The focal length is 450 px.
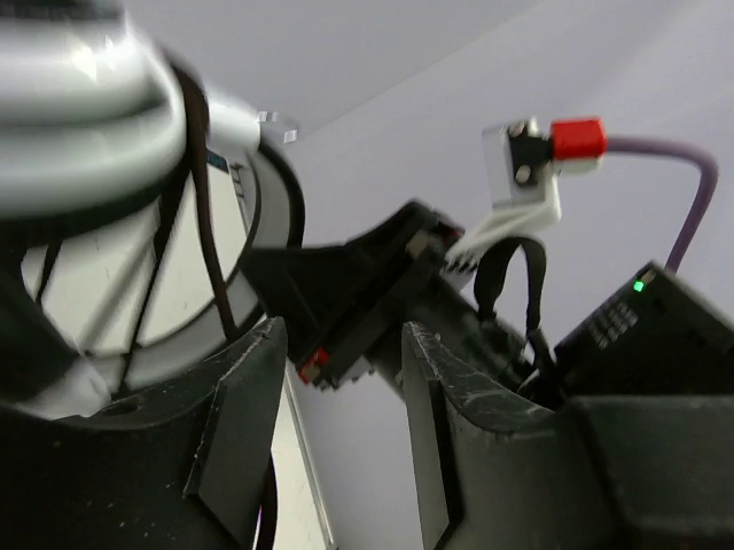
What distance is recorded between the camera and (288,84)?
67.7 cm

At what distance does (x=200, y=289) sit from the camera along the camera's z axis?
0.603 m

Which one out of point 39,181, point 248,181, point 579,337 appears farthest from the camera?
point 248,181

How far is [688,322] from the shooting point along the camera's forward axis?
14.7 cm

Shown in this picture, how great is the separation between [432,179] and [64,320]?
52.1 cm

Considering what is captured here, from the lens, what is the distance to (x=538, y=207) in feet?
0.599

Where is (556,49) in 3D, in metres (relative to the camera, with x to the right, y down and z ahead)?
(0.290, -0.335, 0.650)

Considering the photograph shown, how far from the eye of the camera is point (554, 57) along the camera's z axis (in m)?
0.650

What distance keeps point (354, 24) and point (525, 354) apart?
55.8 centimetres

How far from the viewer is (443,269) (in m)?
0.193

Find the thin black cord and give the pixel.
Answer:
[207,229]

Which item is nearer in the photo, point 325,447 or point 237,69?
point 237,69

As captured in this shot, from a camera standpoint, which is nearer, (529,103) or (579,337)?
(579,337)

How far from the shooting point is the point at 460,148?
0.691 meters

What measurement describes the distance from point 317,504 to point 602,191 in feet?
1.961

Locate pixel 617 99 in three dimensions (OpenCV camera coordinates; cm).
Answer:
(35.5, -24.7, 61.0)

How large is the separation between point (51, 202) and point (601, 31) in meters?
0.743

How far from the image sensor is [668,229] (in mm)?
564
